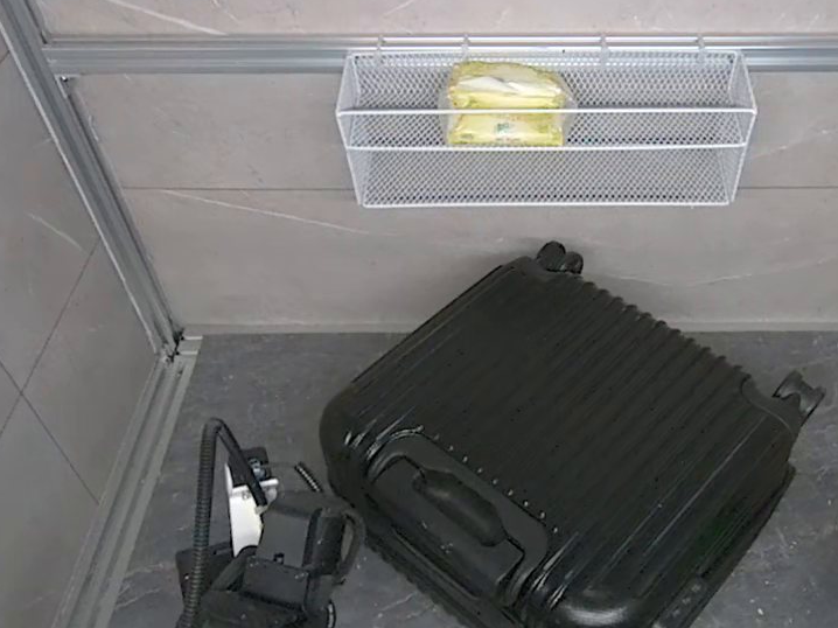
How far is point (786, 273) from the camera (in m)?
1.197
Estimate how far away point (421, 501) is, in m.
0.817
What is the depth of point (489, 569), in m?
0.758
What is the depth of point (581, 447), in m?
0.810
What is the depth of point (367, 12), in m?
0.912
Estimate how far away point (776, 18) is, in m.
0.920
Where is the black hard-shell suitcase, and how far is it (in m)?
(550, 463), 0.808 m
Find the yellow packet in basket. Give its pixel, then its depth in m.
(490, 102), 0.895 m
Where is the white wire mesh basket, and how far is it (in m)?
(467, 128), 0.881 m
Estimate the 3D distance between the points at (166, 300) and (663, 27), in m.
0.776
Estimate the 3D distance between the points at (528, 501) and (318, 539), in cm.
21.4
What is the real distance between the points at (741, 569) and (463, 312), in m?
0.433
